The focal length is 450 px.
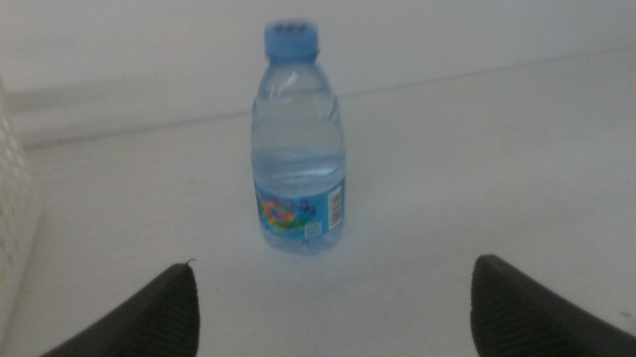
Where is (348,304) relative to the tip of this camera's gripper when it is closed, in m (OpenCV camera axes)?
(0.013, 0.053, 0.177)

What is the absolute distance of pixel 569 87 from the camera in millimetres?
549

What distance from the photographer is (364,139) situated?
464mm

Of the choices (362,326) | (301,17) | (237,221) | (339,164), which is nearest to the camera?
(362,326)

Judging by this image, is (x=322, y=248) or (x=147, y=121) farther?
(x=147, y=121)

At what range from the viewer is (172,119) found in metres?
0.504

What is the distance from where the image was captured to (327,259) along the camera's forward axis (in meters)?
0.330

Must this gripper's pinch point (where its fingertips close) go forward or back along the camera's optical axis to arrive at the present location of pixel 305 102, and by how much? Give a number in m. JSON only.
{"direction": "forward", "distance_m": 0.150}

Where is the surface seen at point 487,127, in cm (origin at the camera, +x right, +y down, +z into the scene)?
(17.4, -5.7, 47.8)

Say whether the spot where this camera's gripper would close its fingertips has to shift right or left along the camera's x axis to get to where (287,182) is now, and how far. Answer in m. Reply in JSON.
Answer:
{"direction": "left", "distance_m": 0.027}

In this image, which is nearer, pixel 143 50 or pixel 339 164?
pixel 339 164

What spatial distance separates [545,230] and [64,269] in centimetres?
35.9

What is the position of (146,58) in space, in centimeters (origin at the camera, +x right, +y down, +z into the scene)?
(-17.8, -12.5, 45.7)

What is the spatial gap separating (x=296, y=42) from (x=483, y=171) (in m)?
0.242

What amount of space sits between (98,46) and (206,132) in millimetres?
129

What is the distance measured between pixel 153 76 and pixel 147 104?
33mm

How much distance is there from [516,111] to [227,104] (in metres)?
0.326

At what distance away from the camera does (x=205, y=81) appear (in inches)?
19.31

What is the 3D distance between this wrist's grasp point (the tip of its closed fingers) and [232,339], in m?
0.182

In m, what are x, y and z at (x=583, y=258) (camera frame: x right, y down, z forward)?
(0.187, 0.056, 0.324)

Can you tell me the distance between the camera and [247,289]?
309 mm

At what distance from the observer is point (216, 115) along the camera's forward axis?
51.1 cm

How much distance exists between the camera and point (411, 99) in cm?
53.3

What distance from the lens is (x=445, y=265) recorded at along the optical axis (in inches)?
12.67

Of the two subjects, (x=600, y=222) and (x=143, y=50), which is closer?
(x=600, y=222)

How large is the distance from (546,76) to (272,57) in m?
0.453

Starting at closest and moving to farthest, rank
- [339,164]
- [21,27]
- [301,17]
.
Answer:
1. [339,164]
2. [21,27]
3. [301,17]
